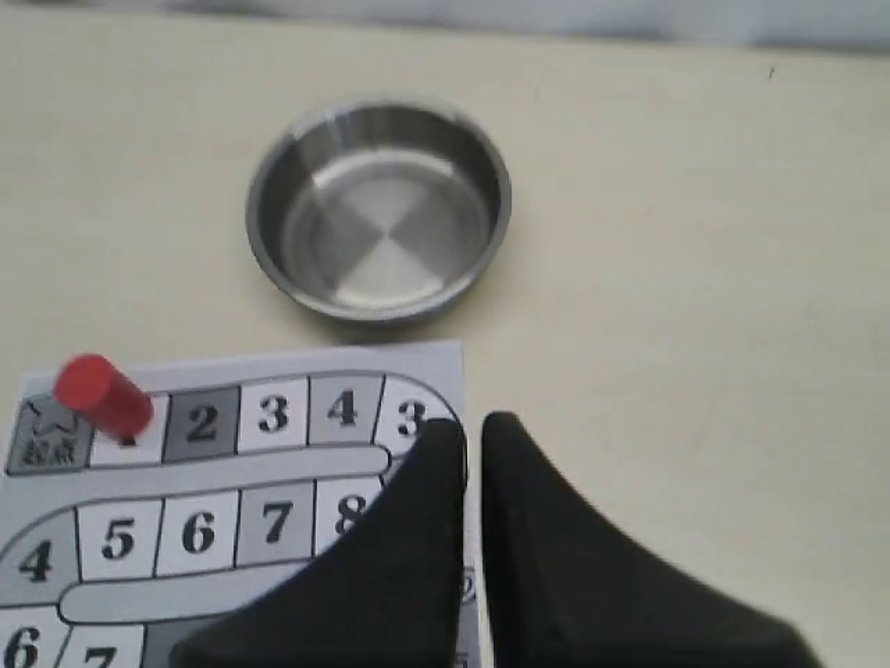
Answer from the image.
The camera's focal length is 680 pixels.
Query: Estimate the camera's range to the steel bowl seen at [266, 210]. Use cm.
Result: 47.6
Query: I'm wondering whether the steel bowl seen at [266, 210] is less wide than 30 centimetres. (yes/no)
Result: yes
